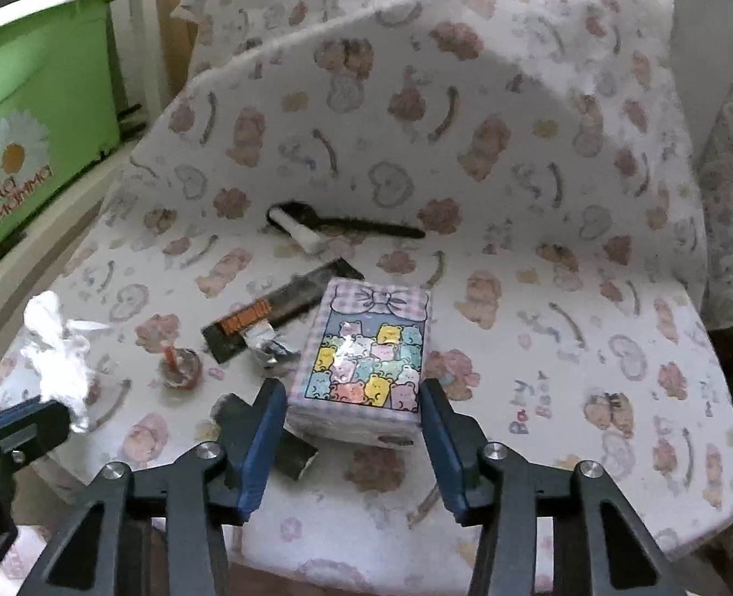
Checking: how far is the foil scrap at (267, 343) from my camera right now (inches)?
That's 6.2 inches.
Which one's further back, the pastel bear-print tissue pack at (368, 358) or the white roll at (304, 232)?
The farther one is the white roll.
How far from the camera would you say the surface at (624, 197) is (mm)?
The camera is 197 millimeters from the surface at (624, 197).
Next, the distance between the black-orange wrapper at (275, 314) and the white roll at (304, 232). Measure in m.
roughly 0.072 meters
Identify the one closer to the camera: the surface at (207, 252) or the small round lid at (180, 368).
Closer: the small round lid at (180, 368)
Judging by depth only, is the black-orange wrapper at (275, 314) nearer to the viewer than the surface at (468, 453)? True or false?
false
